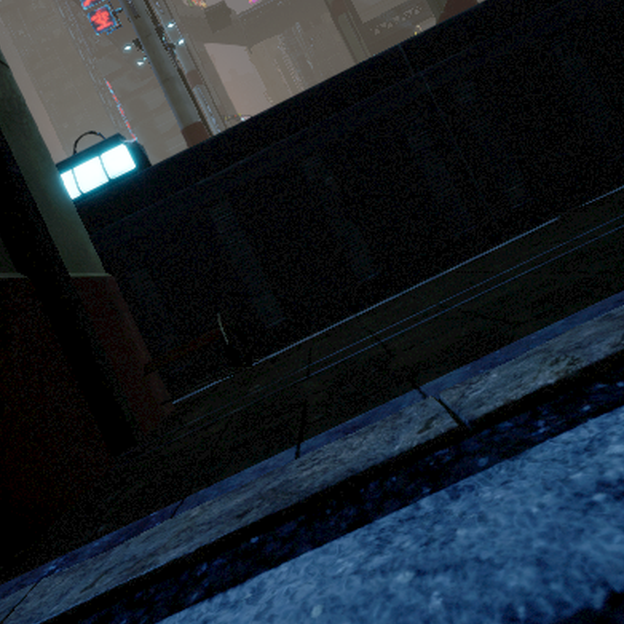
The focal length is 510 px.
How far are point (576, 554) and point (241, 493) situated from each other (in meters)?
0.91

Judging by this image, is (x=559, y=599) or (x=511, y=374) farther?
(x=511, y=374)

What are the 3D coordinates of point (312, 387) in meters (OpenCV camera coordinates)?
(0.00, 0.34, 2.42)

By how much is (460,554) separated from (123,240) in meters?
4.21

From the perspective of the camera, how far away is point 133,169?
4.52 meters

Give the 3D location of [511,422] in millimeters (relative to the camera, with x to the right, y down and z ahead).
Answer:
(439, 236, 1175)

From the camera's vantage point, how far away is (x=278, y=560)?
1103mm

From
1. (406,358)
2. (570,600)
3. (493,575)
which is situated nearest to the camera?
(570,600)

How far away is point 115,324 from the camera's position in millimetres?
3488

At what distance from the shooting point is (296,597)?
2.98 ft

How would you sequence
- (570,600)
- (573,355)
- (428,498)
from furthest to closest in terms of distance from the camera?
(573,355) > (428,498) > (570,600)

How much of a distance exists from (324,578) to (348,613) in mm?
142

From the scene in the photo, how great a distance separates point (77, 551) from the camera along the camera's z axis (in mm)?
1695

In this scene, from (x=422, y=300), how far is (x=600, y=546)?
2754mm

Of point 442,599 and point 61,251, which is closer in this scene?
point 442,599

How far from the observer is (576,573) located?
0.67 m

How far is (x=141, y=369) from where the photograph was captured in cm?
358

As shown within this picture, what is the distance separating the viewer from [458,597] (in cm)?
72

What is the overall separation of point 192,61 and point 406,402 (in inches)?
1418

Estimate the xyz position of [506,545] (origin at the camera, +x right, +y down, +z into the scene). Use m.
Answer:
(0.28, 0.33, 0.77)

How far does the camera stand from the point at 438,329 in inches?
92.0

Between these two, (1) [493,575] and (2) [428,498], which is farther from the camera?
(2) [428,498]

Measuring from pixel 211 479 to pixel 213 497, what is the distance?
18 cm
